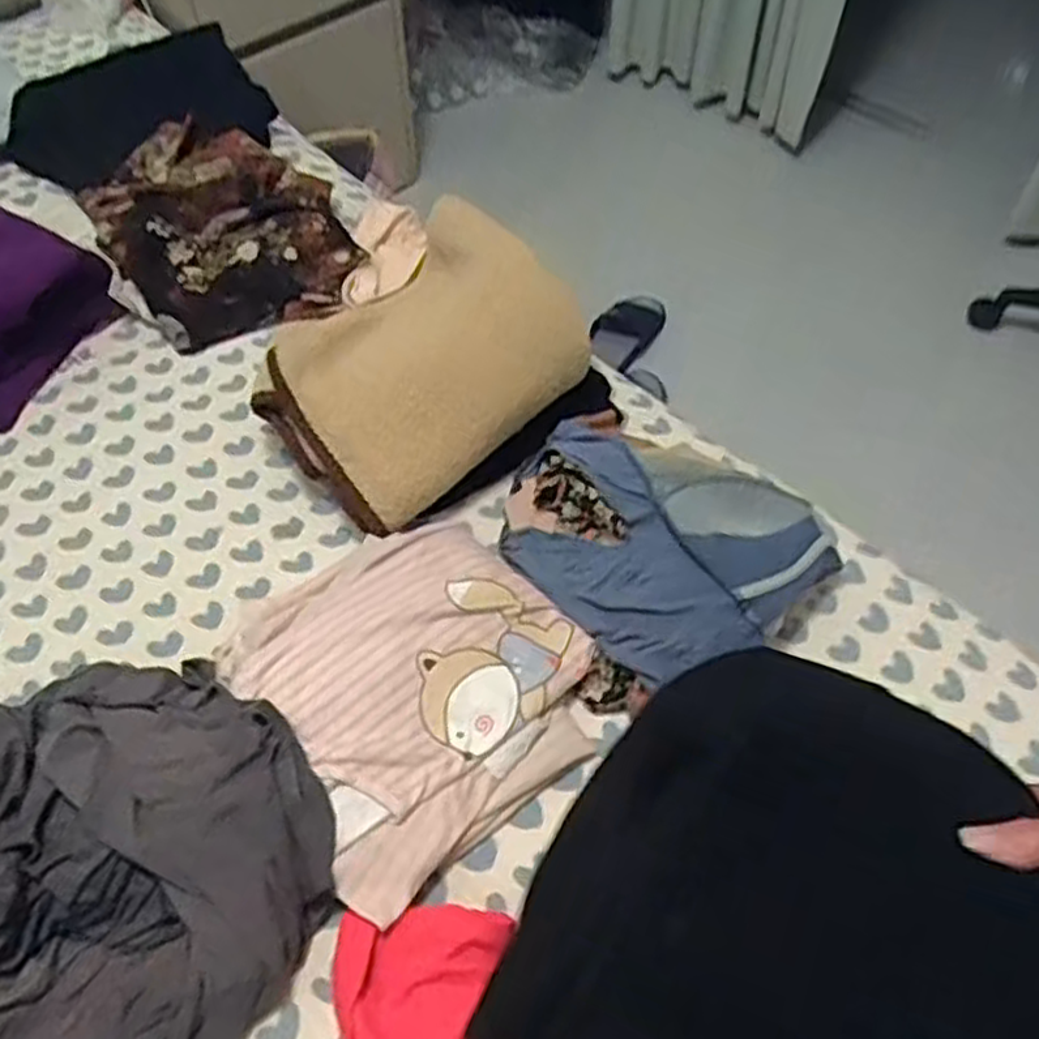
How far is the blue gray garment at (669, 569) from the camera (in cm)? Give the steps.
Opposite edges: (554, 430), (770, 637)
True span: about 27.0 cm
Apparent span = sqrt((770 - 554)^2 + (637 - 430)^2) = 299 px
Focal length: about 910 px
Depth = focal length * true span / apparent span = 910 * 27.0 / 299 = 82.2 cm
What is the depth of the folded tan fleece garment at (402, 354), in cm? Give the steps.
Opposite edges: (298, 464), (539, 259)
True span: about 31.2 cm
Apparent span = sqrt((539 - 298)^2 + (464 - 259)^2) = 316 px
Depth = focal length * true span / apparent span = 910 * 31.2 / 316 = 89.8 cm
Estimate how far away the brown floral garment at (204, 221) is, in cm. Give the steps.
Opposite edges: (167, 121), (322, 316)
True span: about 31.2 cm
Apparent span = sqrt((322 - 167)^2 + (316 - 121)^2) = 249 px
Depth = focal length * true span / apparent span = 910 * 31.2 / 249 = 114.0 cm
